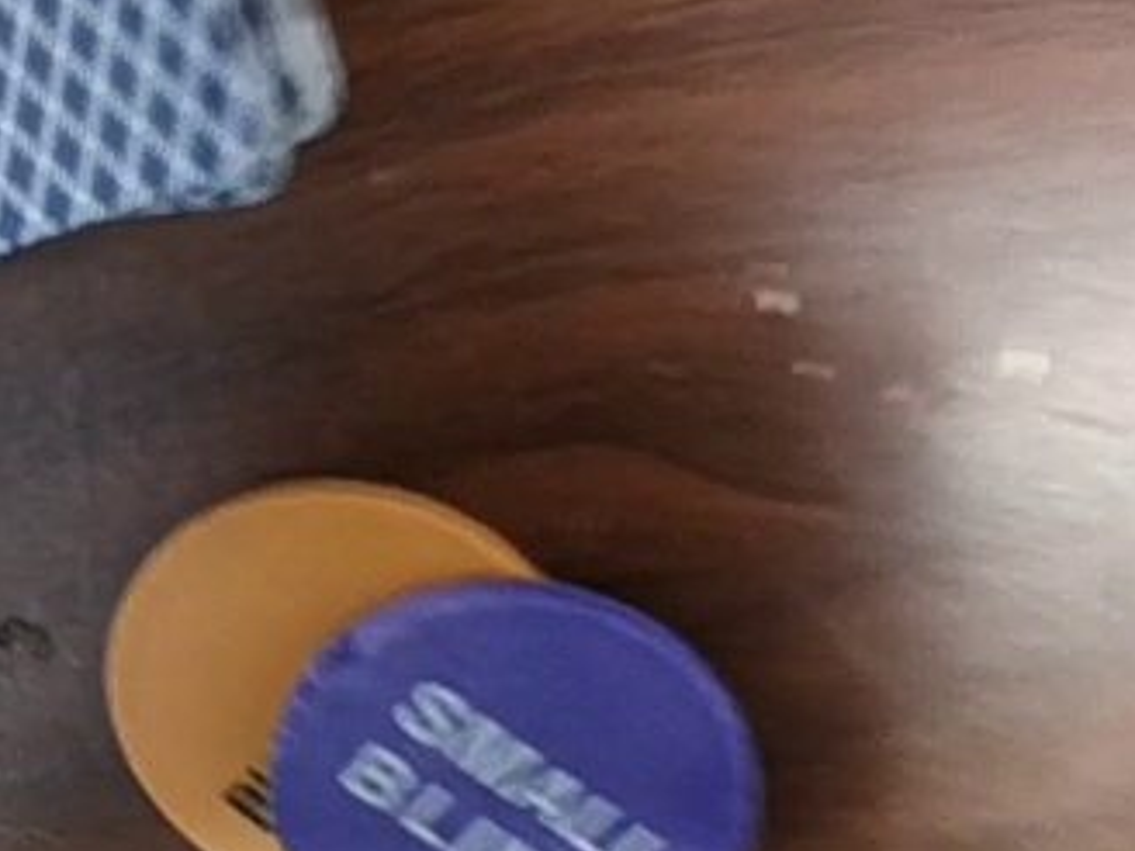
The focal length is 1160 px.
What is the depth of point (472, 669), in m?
0.100
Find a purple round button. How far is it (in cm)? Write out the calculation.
Position in the image: (513, 773)
Opposite edges: (271, 785), (759, 785)
Span in pixels = 759 - 271 = 488 px
Actual span ≈ 4.6 cm
Depth = focal length · actual span / span in pixels = 1160 · 4.6 / 488 = 10.9 cm
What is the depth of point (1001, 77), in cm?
8.7
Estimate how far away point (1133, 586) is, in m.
0.102
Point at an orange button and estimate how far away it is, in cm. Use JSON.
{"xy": [247, 593], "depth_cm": 10.4}
